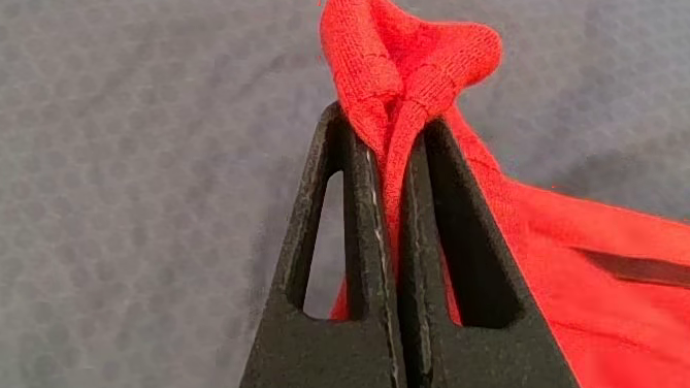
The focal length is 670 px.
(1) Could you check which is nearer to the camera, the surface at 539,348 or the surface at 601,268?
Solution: surface at 539,348
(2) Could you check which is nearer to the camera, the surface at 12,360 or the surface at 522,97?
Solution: surface at 12,360
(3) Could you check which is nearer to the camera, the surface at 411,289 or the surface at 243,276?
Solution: surface at 411,289
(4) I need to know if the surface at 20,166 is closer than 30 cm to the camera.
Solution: yes
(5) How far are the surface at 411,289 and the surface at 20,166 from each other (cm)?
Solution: 15.8
